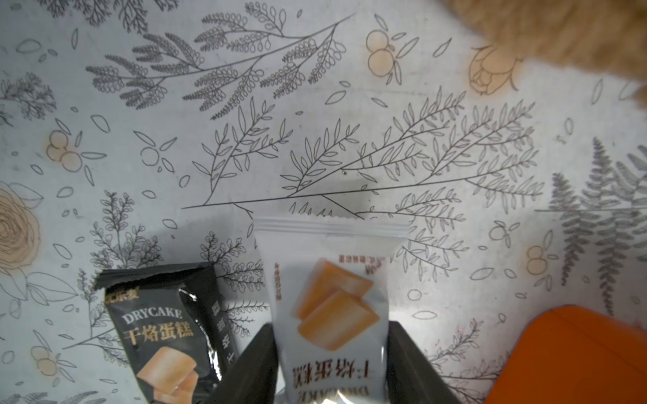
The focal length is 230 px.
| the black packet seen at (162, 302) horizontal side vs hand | left |
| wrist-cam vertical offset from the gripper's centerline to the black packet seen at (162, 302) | up: 1 cm |
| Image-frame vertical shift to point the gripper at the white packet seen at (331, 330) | up |
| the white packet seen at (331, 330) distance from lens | 8 cm |
